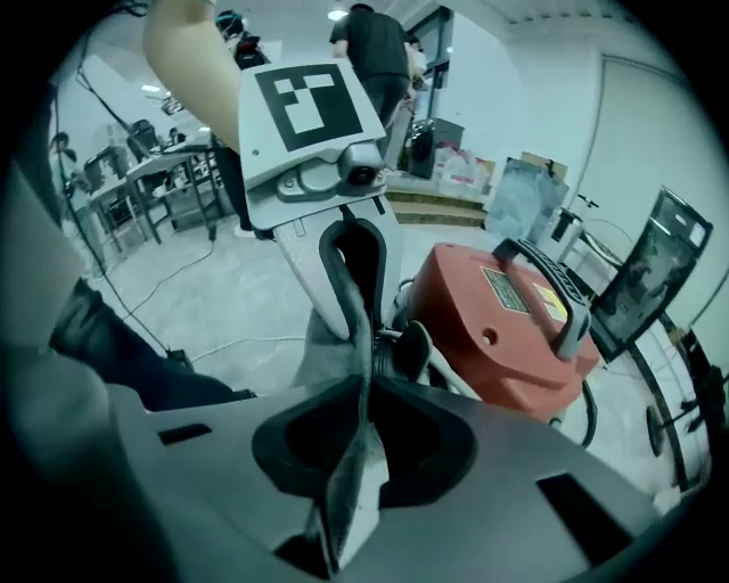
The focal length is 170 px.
1. Tell me: the spot at [443, 175] or the spot at [452, 295], which is nearer the camera?
spot at [452, 295]
2. Which lies at a shorter distance from the camera: the spot at [352, 335] or the spot at [302, 211]?
spot at [302, 211]
3. How far does the camera sit from the spot at [458, 232], in cm? Leave out the unit.
142.0
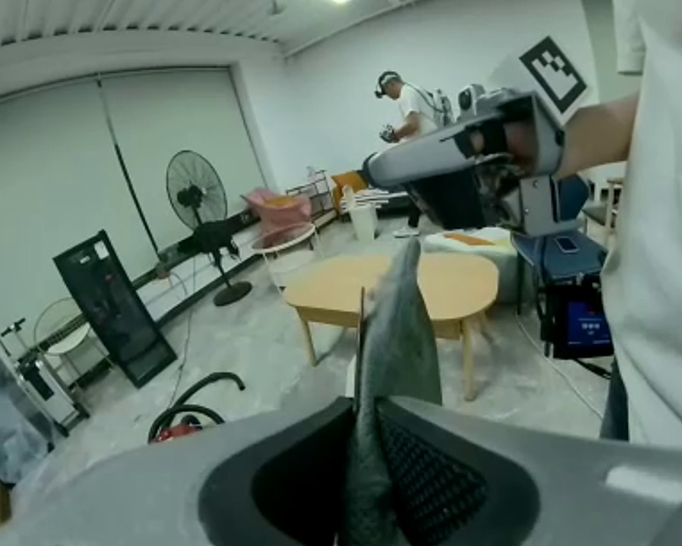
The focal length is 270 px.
4. Tell me: the spot at [353, 247] or the spot at [527, 366], which is nearer the camera?
spot at [527, 366]
5. Which lies at a shorter distance from the camera: the spot at [330, 45] or the spot at [405, 43]?
spot at [405, 43]
6. How far does the camera sit from the spot at [305, 290], in cm? Leave out the unit.
132.7
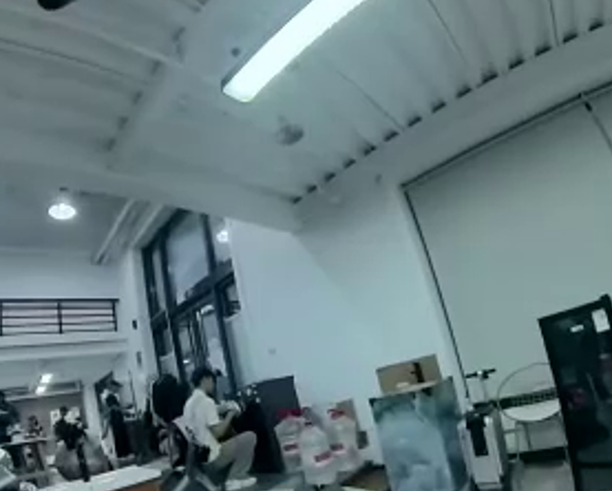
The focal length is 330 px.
7. Tell me: the spot at [193, 29] or the spot at [544, 290], which is nearer the camera?
spot at [193, 29]
8. Which lies at a shorter distance from the camera: the spot at [407, 173] or the spot at [487, 220]?
spot at [487, 220]
9. How far does the camera sit from the spot at [445, 32], in cm? Leave out the unit.
207.6
